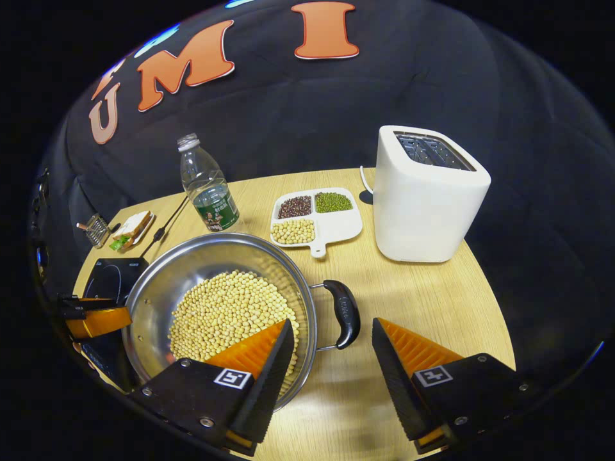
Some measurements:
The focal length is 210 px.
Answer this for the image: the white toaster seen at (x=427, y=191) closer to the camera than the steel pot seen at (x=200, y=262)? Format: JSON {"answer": true}
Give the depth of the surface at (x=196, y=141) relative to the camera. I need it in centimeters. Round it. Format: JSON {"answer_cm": 22}
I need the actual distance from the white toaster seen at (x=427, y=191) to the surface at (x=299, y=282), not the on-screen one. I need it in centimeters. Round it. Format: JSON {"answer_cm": 17}
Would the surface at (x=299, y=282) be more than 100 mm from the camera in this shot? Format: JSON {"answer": true}
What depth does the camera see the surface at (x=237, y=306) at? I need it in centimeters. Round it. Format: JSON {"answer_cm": 24}
